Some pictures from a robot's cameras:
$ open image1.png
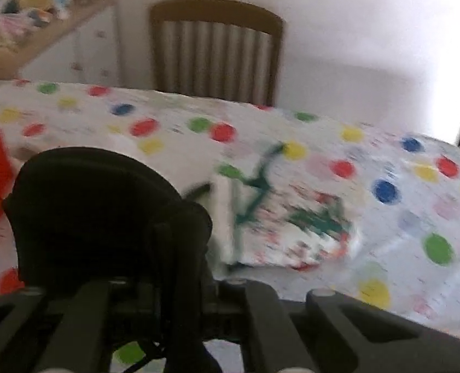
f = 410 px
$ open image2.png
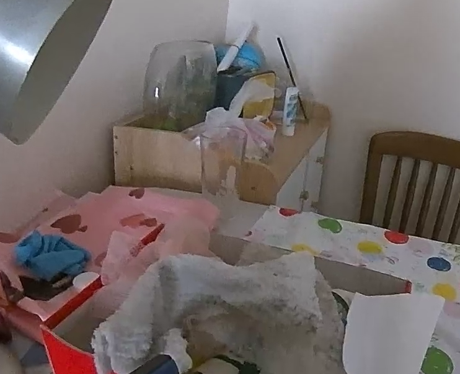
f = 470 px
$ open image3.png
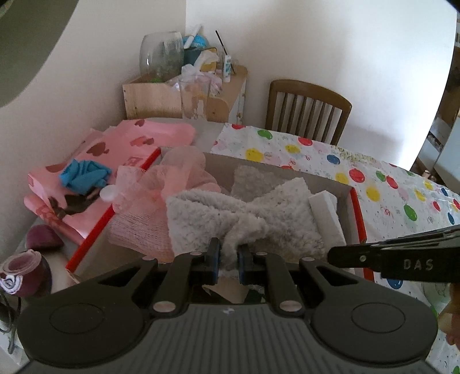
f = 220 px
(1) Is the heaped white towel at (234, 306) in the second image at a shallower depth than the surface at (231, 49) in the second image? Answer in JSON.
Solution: {"answer": true}
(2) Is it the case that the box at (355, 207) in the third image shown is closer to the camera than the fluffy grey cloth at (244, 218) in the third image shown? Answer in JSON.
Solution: {"answer": false}
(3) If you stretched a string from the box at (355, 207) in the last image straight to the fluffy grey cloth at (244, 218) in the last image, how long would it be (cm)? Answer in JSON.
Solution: {"answer_cm": 17.6}
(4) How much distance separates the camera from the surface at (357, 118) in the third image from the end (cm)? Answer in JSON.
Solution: {"answer_cm": 137.6}
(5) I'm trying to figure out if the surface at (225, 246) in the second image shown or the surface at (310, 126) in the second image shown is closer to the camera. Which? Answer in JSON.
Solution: {"answer": "surface at (225, 246) in the second image shown"}
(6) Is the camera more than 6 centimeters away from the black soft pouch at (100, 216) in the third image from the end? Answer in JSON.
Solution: {"answer": true}
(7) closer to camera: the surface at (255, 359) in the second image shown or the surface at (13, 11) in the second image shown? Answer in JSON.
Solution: {"answer": "surface at (13, 11) in the second image shown"}
